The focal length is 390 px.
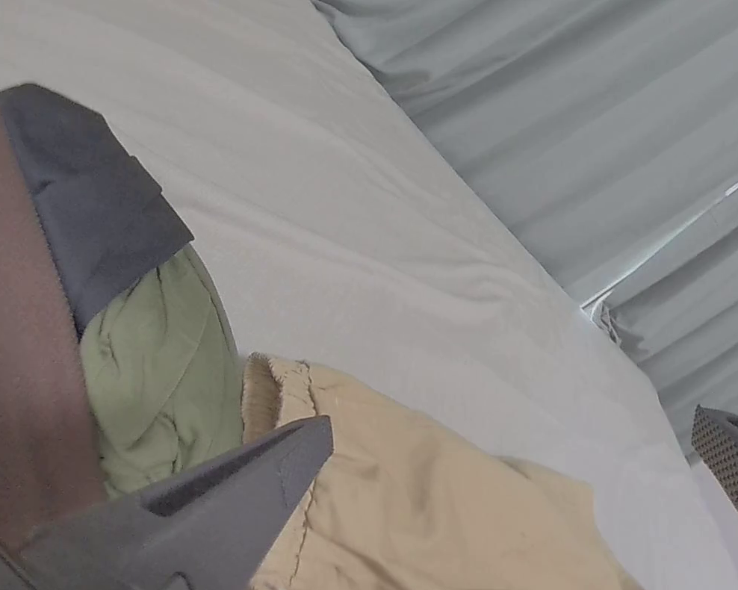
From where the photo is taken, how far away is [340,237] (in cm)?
43.3

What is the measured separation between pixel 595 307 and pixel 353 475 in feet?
4.158

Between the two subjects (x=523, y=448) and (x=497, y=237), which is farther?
(x=497, y=237)

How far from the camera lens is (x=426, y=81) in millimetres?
909

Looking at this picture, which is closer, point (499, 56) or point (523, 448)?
point (523, 448)

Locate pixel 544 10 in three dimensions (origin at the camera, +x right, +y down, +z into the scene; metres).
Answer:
(0.393, -0.710, 0.732)

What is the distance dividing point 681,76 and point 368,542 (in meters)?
1.205

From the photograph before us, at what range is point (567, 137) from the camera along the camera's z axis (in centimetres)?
91.2

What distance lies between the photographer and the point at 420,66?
88.1 cm

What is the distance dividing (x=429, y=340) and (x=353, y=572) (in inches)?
11.05

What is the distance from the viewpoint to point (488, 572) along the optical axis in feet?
0.817

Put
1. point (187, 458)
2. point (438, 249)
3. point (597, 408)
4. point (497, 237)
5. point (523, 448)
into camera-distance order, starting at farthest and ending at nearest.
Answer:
point (497, 237) > point (597, 408) > point (438, 249) > point (523, 448) > point (187, 458)

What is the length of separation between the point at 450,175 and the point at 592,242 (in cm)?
53.8

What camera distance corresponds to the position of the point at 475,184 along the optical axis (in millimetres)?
1068

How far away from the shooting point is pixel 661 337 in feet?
3.937

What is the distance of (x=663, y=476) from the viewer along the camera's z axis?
0.723 meters

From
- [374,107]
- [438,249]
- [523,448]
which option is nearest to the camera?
[523,448]

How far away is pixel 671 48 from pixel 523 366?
3.083 feet

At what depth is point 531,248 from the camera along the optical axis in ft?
3.762

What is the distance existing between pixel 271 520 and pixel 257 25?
0.682 meters

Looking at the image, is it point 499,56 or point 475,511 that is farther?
point 499,56

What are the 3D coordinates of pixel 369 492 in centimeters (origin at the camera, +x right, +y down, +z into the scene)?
(-0.5, 10.9, 21.3)

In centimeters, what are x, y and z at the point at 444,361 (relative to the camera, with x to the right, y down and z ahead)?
(8.2, 7.7, 44.0)
